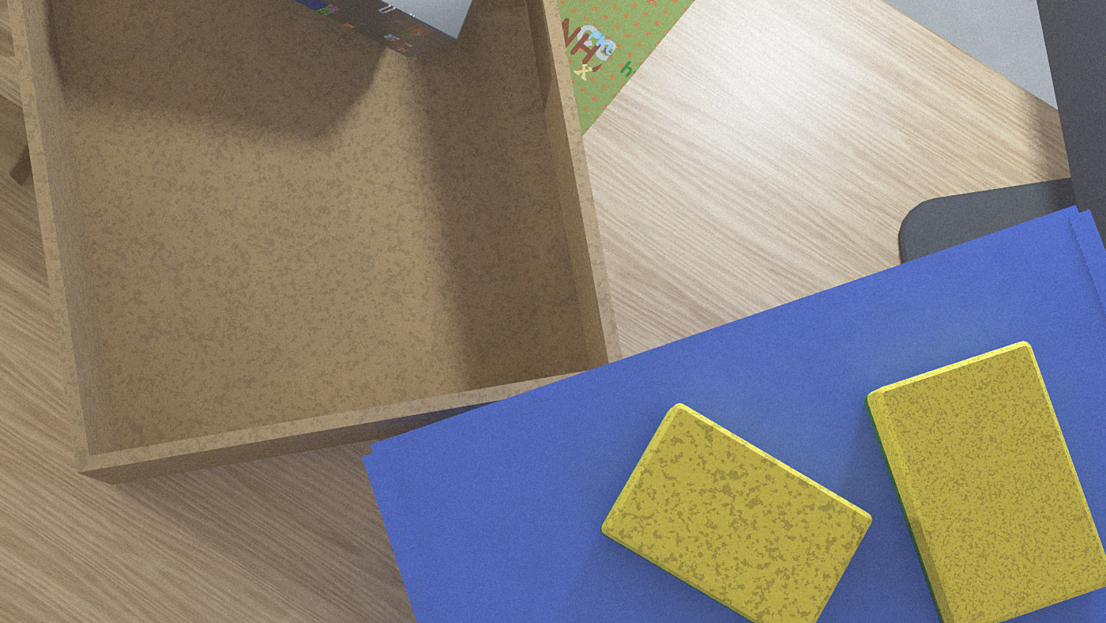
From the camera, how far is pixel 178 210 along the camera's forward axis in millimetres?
1252

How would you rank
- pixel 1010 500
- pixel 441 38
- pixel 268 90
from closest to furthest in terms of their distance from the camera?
1. pixel 1010 500
2. pixel 441 38
3. pixel 268 90

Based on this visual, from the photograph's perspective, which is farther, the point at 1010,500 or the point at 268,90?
the point at 268,90

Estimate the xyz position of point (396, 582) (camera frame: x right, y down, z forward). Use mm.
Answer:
(-93, 161, 1233)

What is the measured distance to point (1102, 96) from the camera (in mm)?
1114

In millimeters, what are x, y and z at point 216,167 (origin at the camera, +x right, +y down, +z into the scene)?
(-203, -87, 1257)

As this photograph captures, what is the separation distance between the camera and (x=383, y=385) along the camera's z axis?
1.244m

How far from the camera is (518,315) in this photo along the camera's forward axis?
4.115ft

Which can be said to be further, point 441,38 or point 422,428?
point 441,38

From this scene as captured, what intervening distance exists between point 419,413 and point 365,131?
21.9cm

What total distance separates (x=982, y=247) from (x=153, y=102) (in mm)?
605

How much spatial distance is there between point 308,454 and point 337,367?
55 mm

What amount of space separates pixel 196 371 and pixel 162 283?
5.7 centimetres

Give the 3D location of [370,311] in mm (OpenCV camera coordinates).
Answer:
(-110, 0, 1250)

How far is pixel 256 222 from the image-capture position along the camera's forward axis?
1.253 metres

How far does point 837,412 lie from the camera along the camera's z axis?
819 millimetres

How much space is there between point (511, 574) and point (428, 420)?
15.09 inches

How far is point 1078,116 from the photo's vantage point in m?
1.156

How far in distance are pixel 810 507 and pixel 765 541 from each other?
0.021 m

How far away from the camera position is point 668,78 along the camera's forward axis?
50.53 inches

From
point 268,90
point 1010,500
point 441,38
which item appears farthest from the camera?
point 268,90

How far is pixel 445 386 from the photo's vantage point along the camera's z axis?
49.05 inches
